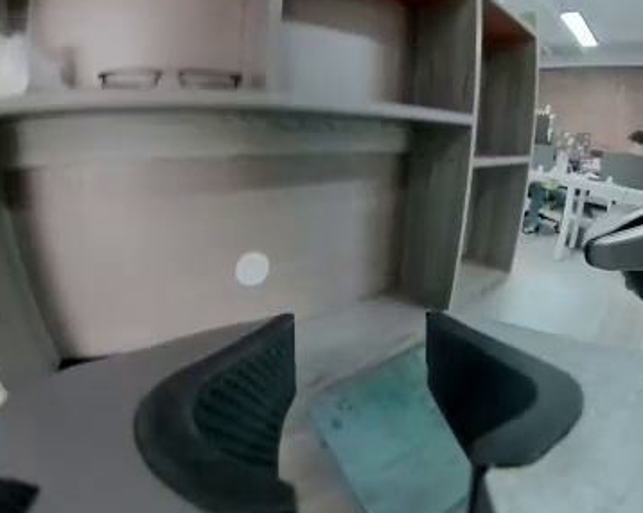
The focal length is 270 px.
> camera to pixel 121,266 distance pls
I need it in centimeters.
about 32.0 centimeters
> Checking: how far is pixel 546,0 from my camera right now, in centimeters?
about 154.5 centimeters
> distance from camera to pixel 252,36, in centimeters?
about 21.5 centimeters
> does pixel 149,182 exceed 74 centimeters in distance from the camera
no
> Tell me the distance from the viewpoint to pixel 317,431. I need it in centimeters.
about 30.8 centimeters
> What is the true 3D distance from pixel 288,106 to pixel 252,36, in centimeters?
about 10.2 centimeters
